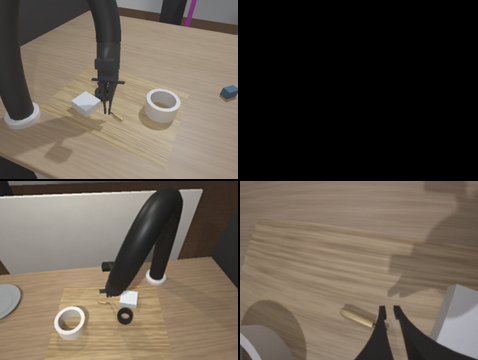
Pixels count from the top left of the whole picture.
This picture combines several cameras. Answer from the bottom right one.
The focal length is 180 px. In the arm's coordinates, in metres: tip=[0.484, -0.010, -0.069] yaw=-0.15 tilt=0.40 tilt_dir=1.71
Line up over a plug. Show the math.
Plug: pixel (357, 318)
Going straight down, the gripper lands at: (389, 307)
Gap right in the image ≈ -0.028 m
Gap up in the image ≈ -0.010 m
Image right, in the arm's axes = (cos(yaw), sin(yaw)) = (cos(-0.15), sin(-0.15)) = (0.989, -0.149)
Image up, in the arm's axes = (-sin(yaw), cos(yaw)) = (0.149, 0.989)
Move = gap right × image right + gap up × image up = -0.028 × (0.989, -0.149) + (-0.010) × (0.149, 0.989) = (-0.029, -0.006) m
New position = tip + move = (0.484, -0.010) + (-0.029, -0.006) = (0.455, -0.016) m
Length of the move = √((-0.029)² + (-0.006)²) = 0.030 m
Lined up before the move (within 0.02 m)? 0.030 ≥ 0.02, so no
